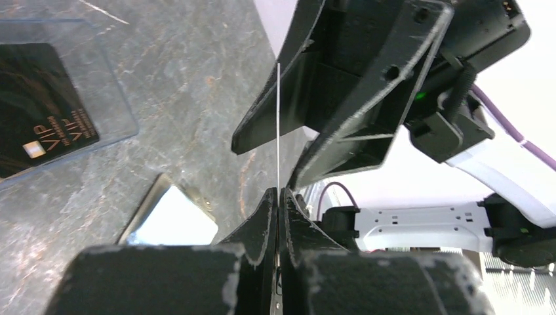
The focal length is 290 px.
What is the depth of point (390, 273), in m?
0.032
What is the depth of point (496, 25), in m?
0.202
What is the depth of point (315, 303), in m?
0.031
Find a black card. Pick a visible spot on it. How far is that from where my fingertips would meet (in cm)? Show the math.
Where the fingertips would meet: pixel (278, 193), depth ≈ 14.9 cm
Black card: pixel (47, 128), depth ≈ 22.0 cm
Ahead = object depth - fingertip depth = 22.0 - 14.9 = 7.1 cm
Right of the fingertips ≈ -18.2 cm
Down from the fingertips ≈ -4.2 cm
Distance = √(ahead² + right² + down²) = √(7.1² + (-18.2)² + (-4.2)²) = 20.0 cm
